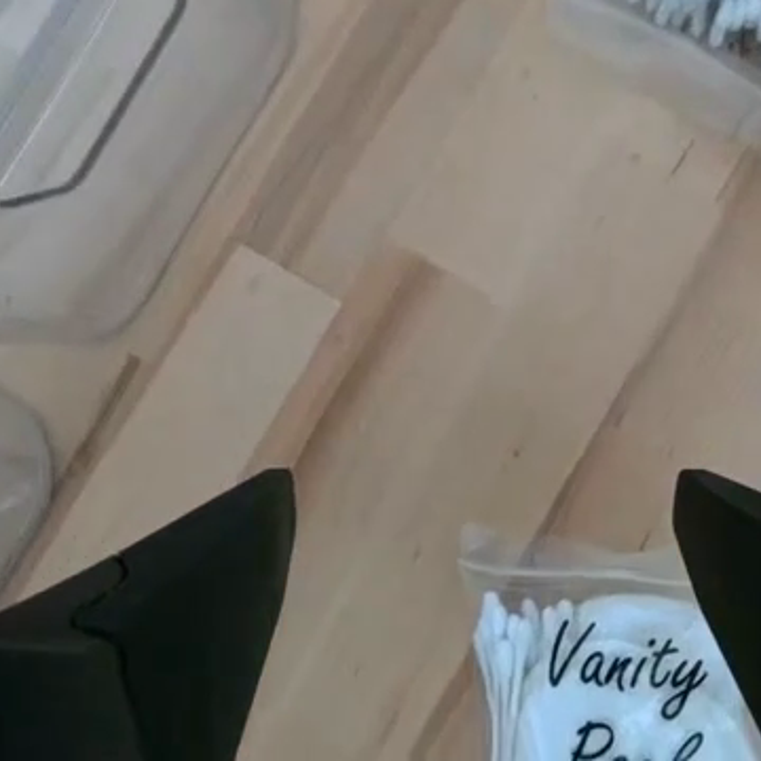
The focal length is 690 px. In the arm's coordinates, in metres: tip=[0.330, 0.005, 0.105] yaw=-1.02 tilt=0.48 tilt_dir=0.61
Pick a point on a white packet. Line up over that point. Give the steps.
White packet: pixel (603, 669)
Where the gripper would land: (472, 492)
Offset right in the image ≈ 0.036 m
Offset up in the image ≈ -0.049 m
Image right, in the arm's axes = (cos(yaw), sin(yaw)) = (cos(-1.02), sin(-1.02)) = (0.523, -0.852)
Image up, in the arm's axes = (-sin(yaw), cos(yaw)) = (0.852, 0.523)
Move = offset right × image right + offset up × image up = 0.036 × (0.523, -0.852) + (-0.049) × (0.852, 0.523) = (-0.023, -0.056) m
Target = tip + move = (0.330, 0.005) + (-0.023, -0.056) = (0.307, -0.051) m
Distance to move = √((-0.023)² + (-0.056)²) = 0.061 m
Already lined up (within 0.02 m)? 0.061 ≥ 0.02, so no
